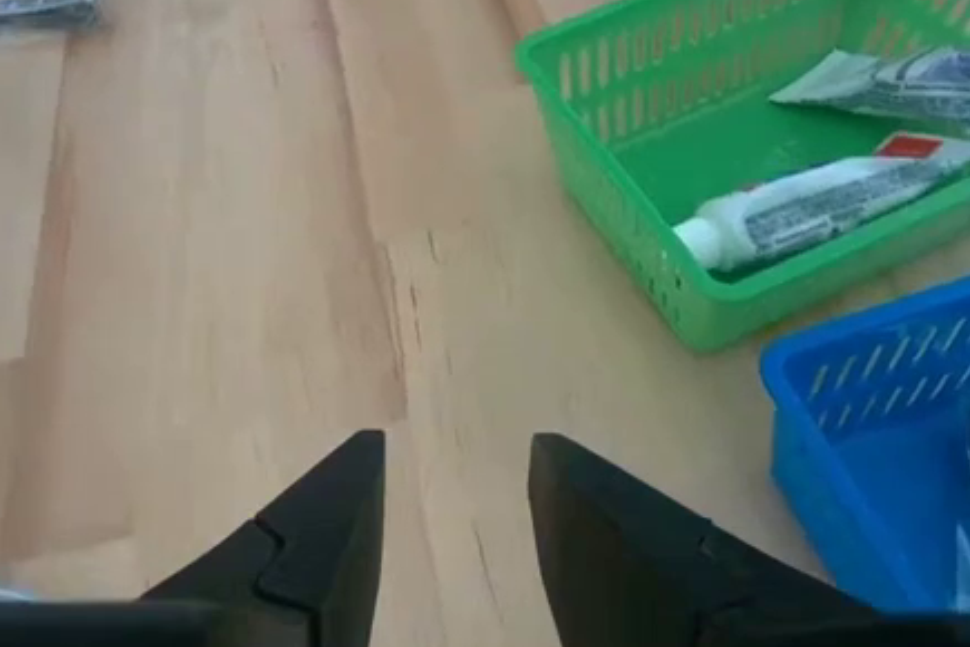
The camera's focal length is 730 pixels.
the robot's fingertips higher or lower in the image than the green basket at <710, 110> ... Lower
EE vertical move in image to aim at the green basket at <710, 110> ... Up
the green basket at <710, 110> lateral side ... Right
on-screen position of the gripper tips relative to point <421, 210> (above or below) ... Below
